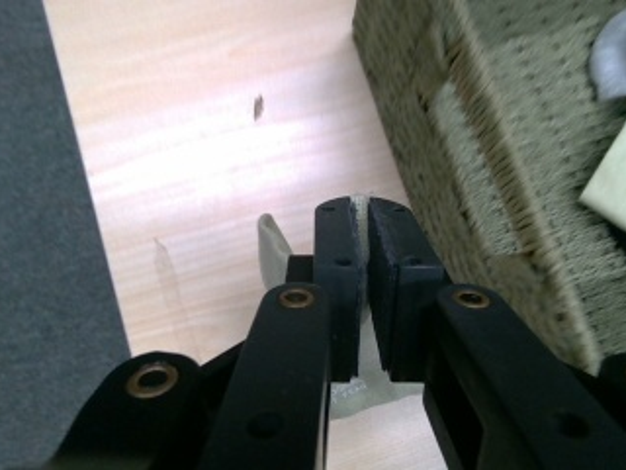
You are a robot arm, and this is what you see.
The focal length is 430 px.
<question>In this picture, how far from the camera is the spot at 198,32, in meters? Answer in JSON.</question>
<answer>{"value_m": 0.278}</answer>
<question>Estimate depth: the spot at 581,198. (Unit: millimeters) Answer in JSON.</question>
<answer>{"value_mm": 254}</answer>
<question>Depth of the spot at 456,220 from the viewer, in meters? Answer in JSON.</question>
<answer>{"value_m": 0.209}</answer>
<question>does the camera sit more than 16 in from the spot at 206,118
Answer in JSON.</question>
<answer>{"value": false}</answer>
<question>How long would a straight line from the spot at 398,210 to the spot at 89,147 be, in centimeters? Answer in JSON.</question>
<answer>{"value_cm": 22.3}</answer>
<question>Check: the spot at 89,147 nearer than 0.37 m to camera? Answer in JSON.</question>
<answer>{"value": true}</answer>
